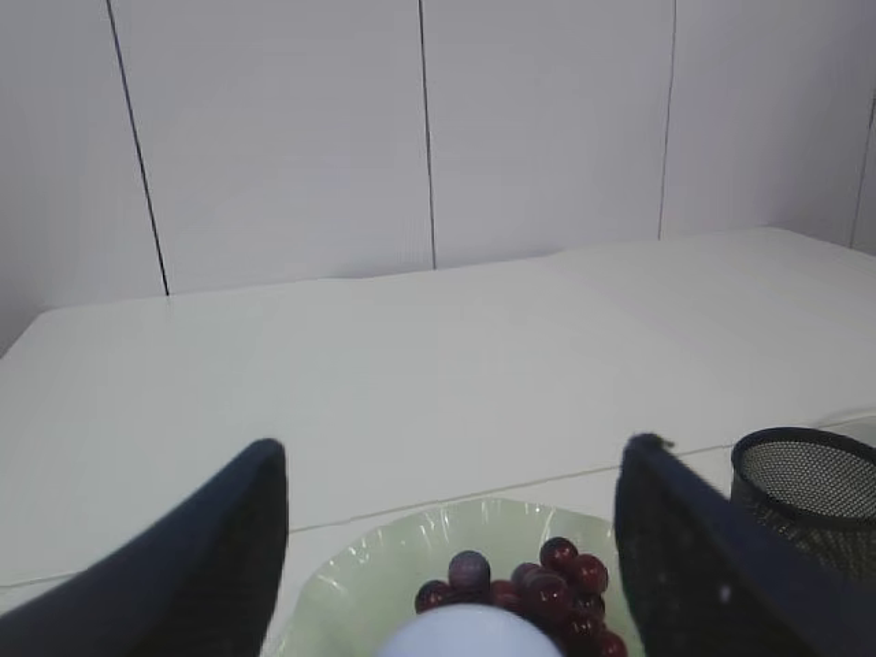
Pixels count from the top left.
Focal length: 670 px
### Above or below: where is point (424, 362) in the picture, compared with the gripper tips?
above

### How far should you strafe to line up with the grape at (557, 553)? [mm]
right 52 mm

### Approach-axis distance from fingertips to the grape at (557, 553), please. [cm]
15.0 cm

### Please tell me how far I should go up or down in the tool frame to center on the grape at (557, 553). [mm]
down 147 mm

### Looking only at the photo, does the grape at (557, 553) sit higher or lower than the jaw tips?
lower

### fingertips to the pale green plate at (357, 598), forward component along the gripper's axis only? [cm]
18.2 cm

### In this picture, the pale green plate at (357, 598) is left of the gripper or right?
left

